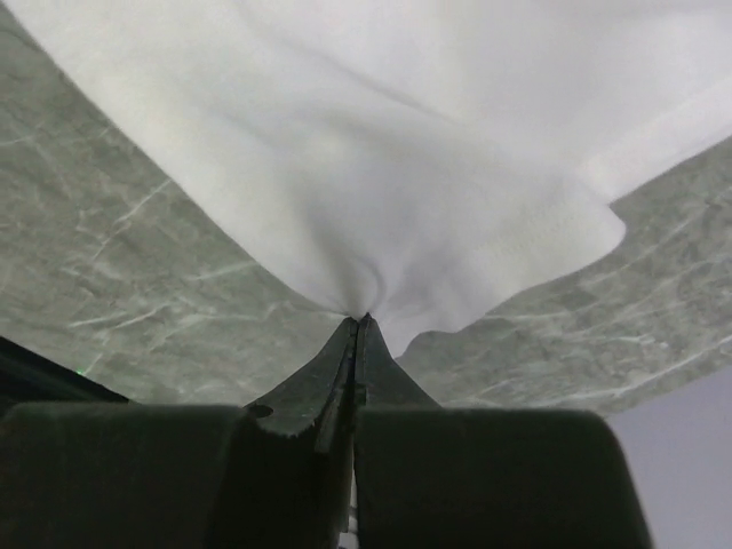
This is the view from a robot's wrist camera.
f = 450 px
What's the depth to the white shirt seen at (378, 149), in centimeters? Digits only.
15.0
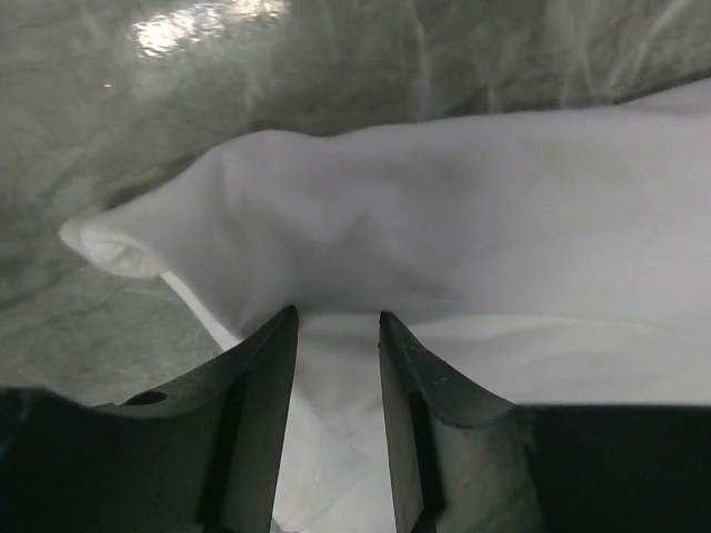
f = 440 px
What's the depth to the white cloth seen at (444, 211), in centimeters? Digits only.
13.1
